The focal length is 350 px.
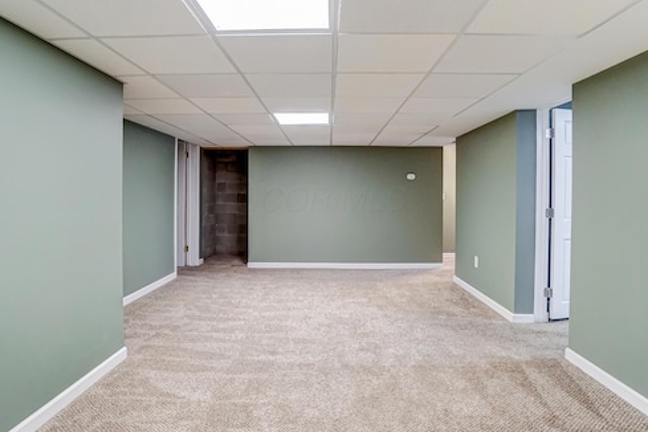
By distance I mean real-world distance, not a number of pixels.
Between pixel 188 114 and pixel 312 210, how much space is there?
10.2 ft

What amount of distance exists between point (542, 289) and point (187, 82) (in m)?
3.96

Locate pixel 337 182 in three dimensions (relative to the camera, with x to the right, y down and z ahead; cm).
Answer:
(24, -63, 636)

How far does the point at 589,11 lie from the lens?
161 cm

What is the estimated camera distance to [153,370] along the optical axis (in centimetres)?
269

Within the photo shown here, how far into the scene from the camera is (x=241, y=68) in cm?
236

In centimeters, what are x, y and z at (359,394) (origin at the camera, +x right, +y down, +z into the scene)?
(24, 118, 241)

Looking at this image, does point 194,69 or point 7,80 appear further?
point 194,69

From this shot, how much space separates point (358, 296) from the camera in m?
4.72

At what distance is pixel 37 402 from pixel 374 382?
6.73 ft

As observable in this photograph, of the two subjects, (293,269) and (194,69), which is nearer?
(194,69)

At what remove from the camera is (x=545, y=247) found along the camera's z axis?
3.71 m

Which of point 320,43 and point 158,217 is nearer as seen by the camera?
point 320,43

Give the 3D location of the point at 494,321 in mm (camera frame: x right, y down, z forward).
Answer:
(1813, 1107, 3807)

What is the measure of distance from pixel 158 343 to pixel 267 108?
2.40 metres

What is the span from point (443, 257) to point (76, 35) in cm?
671

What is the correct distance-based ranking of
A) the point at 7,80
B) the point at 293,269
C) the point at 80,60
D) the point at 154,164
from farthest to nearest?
the point at 293,269, the point at 154,164, the point at 80,60, the point at 7,80

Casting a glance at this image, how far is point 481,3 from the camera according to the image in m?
1.56

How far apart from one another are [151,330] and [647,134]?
4196 mm

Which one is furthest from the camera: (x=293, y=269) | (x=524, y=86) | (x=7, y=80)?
(x=293, y=269)

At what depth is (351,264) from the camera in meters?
6.43

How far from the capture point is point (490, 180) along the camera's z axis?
13.9ft

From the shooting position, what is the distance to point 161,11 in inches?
64.4
